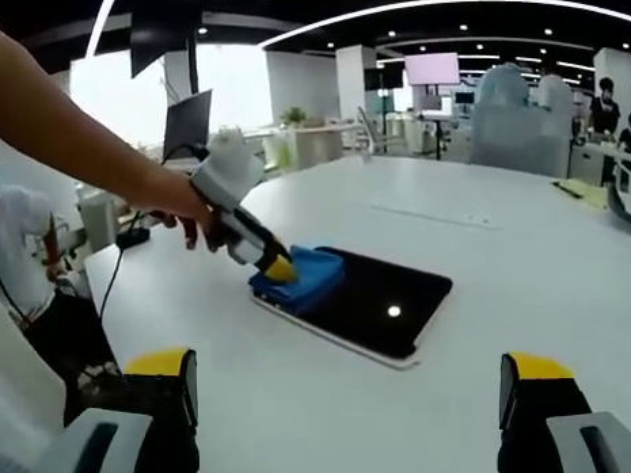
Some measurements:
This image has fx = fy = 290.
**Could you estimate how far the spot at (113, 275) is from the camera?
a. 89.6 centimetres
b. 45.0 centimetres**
b.

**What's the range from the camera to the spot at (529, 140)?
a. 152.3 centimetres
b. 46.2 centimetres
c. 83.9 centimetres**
c.

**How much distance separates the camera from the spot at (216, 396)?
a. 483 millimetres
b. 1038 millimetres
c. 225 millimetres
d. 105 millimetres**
c.

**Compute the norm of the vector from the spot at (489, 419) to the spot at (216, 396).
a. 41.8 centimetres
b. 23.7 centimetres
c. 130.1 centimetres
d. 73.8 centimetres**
b.

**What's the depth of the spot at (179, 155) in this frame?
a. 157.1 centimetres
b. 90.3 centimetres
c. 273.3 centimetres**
b.

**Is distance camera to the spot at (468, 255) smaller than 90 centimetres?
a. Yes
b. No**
a.

